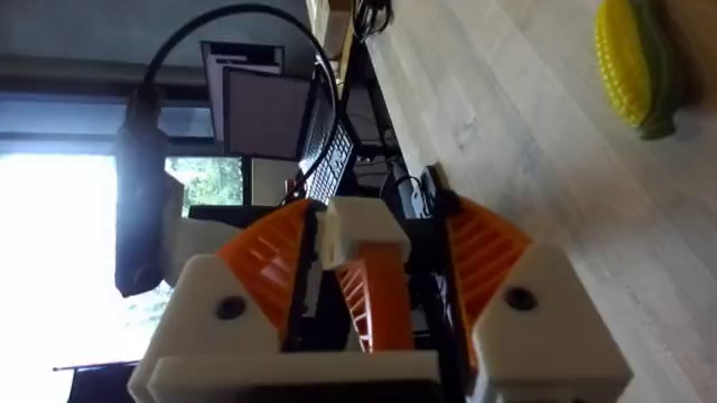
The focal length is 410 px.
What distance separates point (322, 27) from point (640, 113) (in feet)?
4.854

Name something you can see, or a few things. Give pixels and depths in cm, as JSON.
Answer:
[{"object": "yellow vegetable", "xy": [633, 62], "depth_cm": 22.0}]

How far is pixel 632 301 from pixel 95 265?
2.800 m

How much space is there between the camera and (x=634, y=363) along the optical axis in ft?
0.814

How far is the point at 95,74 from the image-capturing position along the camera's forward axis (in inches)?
108.65

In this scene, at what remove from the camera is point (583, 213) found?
0.952 ft

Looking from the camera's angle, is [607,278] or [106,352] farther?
[106,352]

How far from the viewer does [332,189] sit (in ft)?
3.545

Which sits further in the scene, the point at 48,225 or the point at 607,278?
the point at 48,225

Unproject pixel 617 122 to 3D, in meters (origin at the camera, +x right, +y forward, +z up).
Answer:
(0.165, 0.266, 0.048)

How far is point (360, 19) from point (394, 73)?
0.226 m

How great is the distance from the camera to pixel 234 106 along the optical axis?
1205mm

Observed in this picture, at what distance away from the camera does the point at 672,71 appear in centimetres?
21.4

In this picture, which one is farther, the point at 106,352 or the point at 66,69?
the point at 66,69

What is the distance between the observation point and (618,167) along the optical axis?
0.868 ft

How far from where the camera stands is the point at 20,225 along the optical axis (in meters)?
2.339

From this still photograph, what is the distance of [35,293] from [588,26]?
280.7cm

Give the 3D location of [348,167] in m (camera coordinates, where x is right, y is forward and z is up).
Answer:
(-0.034, 1.001, 0.070)
